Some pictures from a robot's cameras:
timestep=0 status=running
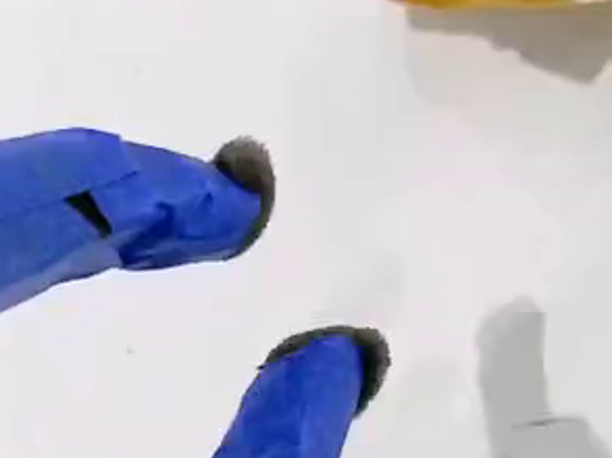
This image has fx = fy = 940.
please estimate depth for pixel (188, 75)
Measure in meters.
0.297
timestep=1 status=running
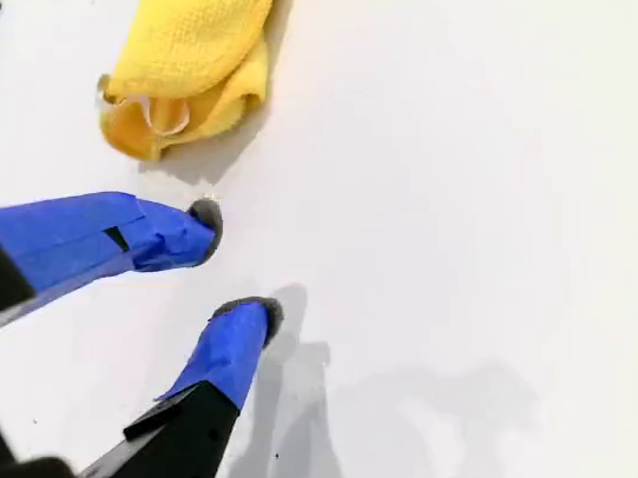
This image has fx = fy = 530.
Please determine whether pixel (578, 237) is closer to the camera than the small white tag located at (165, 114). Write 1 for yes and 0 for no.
1
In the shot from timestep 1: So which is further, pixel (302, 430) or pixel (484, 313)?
pixel (302, 430)
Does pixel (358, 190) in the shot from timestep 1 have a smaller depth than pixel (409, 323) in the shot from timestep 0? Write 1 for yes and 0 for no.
1
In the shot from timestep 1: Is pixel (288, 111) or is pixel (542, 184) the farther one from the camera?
pixel (288, 111)
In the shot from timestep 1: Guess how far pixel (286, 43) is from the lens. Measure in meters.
0.214
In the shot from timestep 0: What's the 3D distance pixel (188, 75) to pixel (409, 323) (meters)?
0.117
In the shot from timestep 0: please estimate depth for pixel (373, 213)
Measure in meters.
0.234
